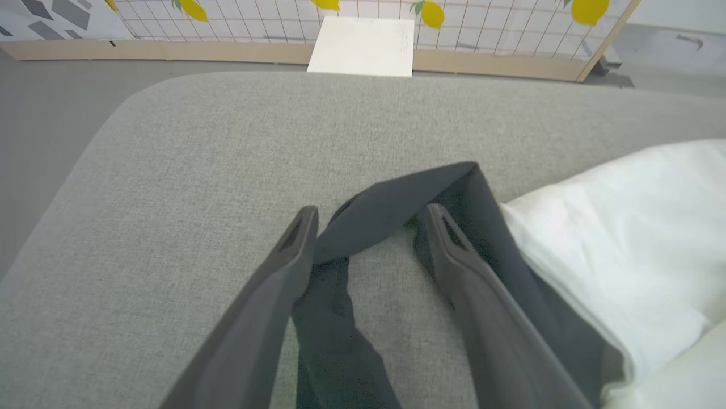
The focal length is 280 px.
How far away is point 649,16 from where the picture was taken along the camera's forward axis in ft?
2.398

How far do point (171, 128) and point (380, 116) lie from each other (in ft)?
0.563

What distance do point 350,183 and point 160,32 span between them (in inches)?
34.83

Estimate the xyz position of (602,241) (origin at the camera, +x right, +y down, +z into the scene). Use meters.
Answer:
(0.110, 0.022, 0.125)

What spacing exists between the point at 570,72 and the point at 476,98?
714mm

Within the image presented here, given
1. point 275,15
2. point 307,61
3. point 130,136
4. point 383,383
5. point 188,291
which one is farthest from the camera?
point 307,61

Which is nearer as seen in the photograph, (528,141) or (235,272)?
(235,272)

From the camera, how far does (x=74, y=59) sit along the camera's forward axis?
82.8 centimetres

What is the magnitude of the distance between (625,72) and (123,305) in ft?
3.776

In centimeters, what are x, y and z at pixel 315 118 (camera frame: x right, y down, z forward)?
(-3.8, -6.0, 21.8)

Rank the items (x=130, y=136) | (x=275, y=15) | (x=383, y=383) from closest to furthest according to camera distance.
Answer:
(x=383, y=383) < (x=130, y=136) < (x=275, y=15)

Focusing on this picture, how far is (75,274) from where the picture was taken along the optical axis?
6.58 inches

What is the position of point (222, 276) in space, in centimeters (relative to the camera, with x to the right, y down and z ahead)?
(-8.1, 4.8, 15.6)

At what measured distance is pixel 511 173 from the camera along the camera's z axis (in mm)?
183

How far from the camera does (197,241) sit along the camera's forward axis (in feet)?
0.554

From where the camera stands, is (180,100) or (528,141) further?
(180,100)

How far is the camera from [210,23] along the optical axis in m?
0.696

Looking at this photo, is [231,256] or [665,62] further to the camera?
[665,62]

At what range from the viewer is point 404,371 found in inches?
5.07

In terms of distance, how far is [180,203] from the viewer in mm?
184

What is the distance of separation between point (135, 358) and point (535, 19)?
853 mm

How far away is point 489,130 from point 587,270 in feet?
0.390

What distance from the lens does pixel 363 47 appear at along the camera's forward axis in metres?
0.606
